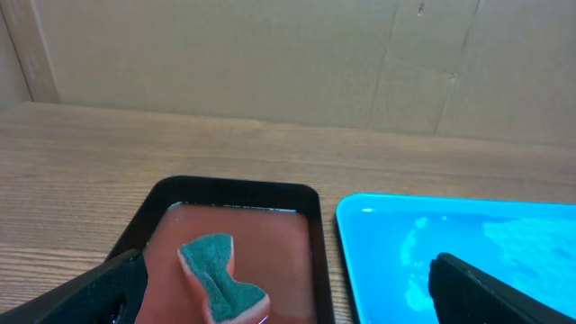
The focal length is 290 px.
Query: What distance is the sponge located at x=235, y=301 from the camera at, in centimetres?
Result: The camera sees the sponge located at x=235, y=301 at a depth of 22.7 cm.
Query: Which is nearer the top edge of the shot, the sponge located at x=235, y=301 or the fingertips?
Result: The fingertips are closer to the top edge than the sponge located at x=235, y=301.
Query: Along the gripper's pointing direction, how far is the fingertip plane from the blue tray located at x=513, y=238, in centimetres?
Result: Projected onto the approach axis, the distance from the fingertips to the blue tray located at x=513, y=238 comes to 20.9 cm.
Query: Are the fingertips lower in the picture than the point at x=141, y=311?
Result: No.
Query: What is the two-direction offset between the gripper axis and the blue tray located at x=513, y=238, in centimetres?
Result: Aligning the claw with the blue tray located at x=513, y=238 in the gripper frame takes 27.7 cm to the right and 16.8 cm down.
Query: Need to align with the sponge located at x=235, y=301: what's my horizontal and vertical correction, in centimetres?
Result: You point straight at the sponge located at x=235, y=301 after moving 4.1 cm to the left and 12.5 cm down.
